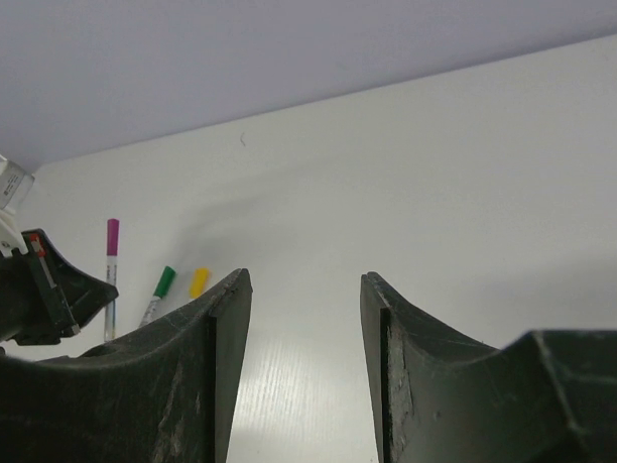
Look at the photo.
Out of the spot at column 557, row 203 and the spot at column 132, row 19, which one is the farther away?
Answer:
the spot at column 132, row 19
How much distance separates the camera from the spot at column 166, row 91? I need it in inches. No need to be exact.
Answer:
about 25 in
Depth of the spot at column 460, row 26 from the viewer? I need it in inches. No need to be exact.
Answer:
about 20 in
